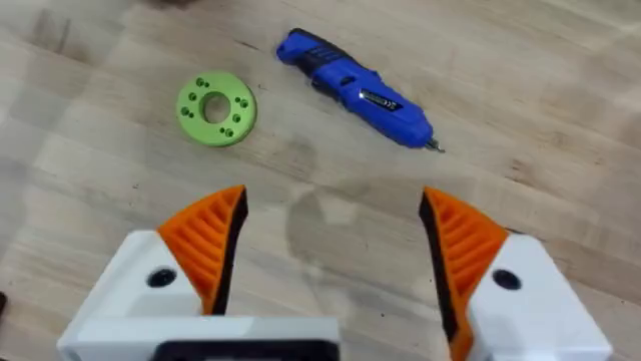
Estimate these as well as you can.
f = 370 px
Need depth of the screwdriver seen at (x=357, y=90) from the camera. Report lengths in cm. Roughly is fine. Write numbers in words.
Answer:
forty-one centimetres
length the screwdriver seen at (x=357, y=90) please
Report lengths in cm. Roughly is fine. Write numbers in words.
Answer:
twenty-two centimetres
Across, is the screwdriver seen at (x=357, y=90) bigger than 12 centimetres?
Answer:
no
